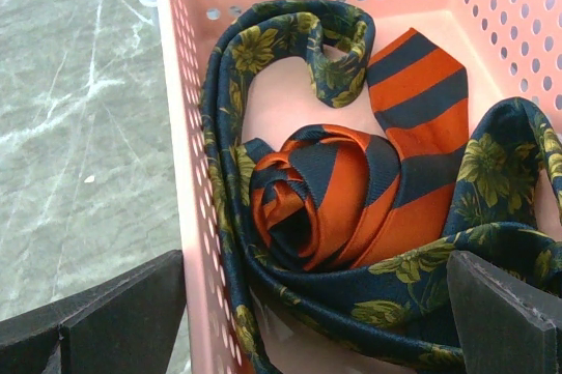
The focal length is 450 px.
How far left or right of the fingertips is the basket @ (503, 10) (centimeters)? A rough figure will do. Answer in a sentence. Compared with the fingertips, the basket sits off to the side by 11 centimetres to the right.
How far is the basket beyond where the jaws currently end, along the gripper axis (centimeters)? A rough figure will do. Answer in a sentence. Projected onto the approach axis, the distance from the fingertips to the basket comes to 18 centimetres.
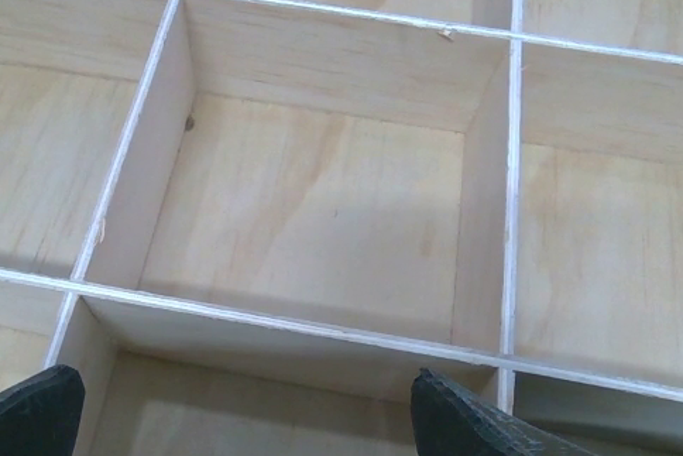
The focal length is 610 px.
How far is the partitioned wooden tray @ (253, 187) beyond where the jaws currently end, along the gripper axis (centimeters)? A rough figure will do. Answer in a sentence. Projected onto the approach axis, the distance from the fingertips to the partitioned wooden tray comes to 9 centimetres.
